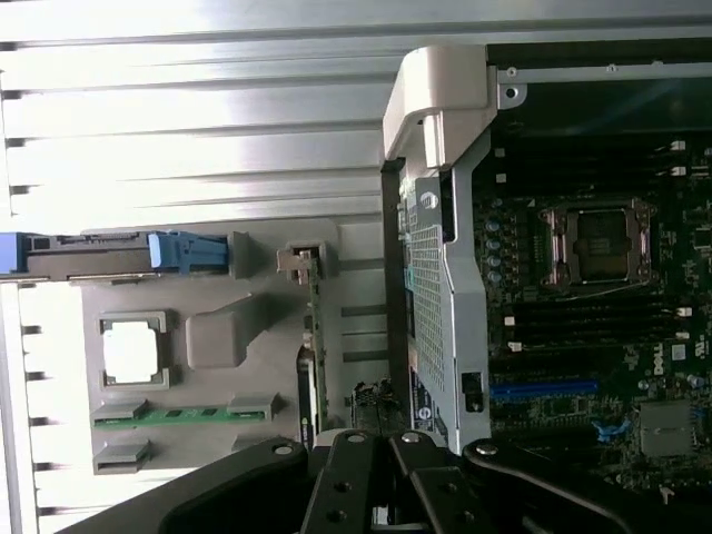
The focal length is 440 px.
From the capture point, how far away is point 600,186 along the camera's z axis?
36.1cm

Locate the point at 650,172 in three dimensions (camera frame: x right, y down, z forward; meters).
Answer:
(0.245, -0.082, 0.360)

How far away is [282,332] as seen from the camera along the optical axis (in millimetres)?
375

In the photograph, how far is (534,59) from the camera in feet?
0.684

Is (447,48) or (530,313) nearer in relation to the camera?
(447,48)

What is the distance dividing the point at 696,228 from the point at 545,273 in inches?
5.41

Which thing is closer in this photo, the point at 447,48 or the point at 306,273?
the point at 447,48

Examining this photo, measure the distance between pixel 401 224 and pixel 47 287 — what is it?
307 mm

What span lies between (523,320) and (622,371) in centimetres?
9.9

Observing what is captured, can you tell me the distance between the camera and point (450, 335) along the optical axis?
220 millimetres

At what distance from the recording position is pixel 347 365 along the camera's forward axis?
15.05 inches

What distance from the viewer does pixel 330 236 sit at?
1.228 feet

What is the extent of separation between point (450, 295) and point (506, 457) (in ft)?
0.394

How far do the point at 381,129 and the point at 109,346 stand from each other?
0.945ft

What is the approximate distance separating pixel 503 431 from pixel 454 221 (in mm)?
226

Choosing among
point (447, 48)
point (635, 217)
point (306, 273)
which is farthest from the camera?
point (635, 217)

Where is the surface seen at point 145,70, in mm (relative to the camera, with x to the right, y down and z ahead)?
(-179, -172, 371)

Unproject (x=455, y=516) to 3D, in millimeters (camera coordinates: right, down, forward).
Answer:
(17, 42, 75)

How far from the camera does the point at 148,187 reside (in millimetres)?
373

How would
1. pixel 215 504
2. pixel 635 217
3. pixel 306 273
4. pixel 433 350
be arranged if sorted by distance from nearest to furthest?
1. pixel 215 504
2. pixel 433 350
3. pixel 306 273
4. pixel 635 217

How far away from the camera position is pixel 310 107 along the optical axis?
1.227 ft

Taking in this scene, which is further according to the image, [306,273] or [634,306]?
[634,306]

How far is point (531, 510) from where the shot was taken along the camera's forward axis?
9.2cm
